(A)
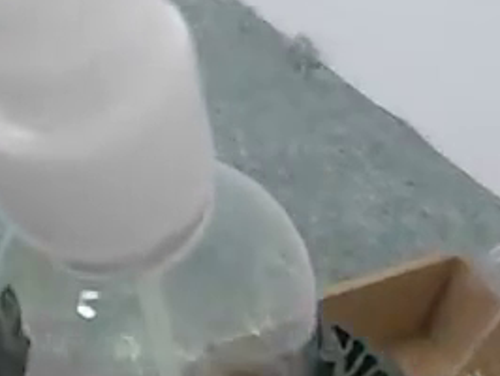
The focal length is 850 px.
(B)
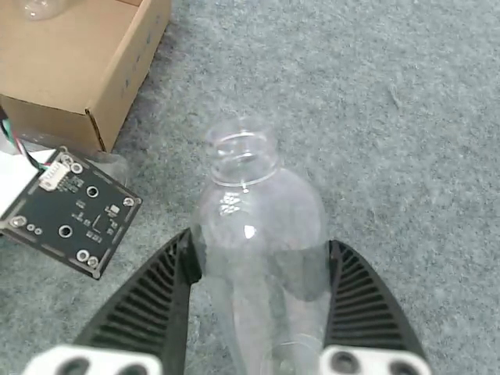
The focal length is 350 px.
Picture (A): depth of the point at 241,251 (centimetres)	10.9
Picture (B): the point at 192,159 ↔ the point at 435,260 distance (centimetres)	20.1
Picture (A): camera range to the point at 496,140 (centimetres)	56.7
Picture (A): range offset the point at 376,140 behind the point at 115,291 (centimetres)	48.1
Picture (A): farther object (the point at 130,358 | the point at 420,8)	point at 420,8
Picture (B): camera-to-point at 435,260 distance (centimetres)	26.8
